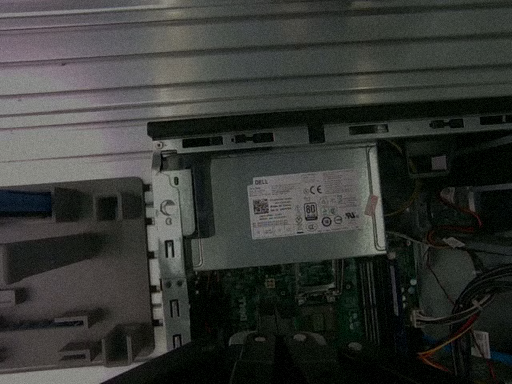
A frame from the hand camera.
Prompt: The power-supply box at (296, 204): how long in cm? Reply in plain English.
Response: Measured end to end, the power-supply box at (296, 204) is approximately 11.6 cm.

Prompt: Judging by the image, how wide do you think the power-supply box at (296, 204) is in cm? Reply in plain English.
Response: Edge to edge, the power-supply box at (296, 204) spans 7.9 cm.

